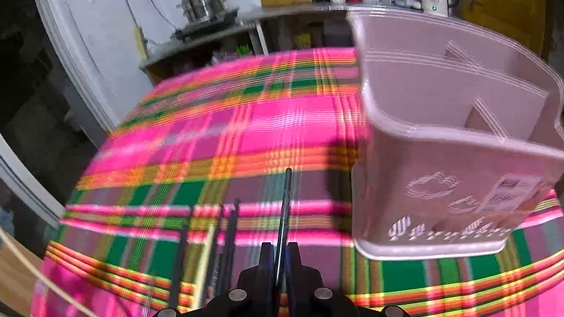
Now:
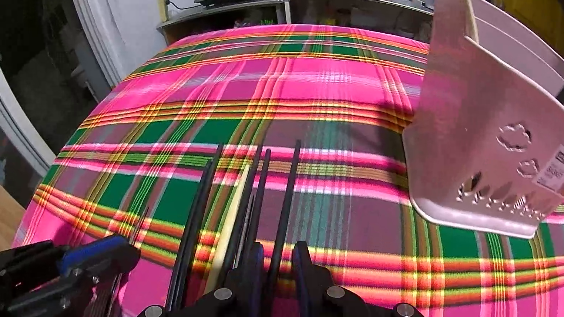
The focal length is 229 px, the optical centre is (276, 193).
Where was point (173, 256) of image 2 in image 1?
[164, 303]
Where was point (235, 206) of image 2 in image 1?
[205, 262]
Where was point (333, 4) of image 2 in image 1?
[303, 21]
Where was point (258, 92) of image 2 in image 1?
[220, 148]
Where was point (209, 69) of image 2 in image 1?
[181, 125]
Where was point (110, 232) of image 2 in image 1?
[117, 286]
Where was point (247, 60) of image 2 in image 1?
[213, 111]
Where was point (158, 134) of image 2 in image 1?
[143, 197]
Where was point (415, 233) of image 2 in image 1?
[354, 273]
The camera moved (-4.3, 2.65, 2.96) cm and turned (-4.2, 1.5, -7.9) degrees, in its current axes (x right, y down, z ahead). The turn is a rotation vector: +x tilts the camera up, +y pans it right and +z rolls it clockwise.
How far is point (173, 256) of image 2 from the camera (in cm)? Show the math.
Same point in image 1: (164, 303)
Lens distortion: too large to triangulate
Estimated depth: about 13.4 cm
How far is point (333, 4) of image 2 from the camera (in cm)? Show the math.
Same point in image 1: (303, 21)
Lens distortion: too large to triangulate
Estimated depth: about 97.1 cm
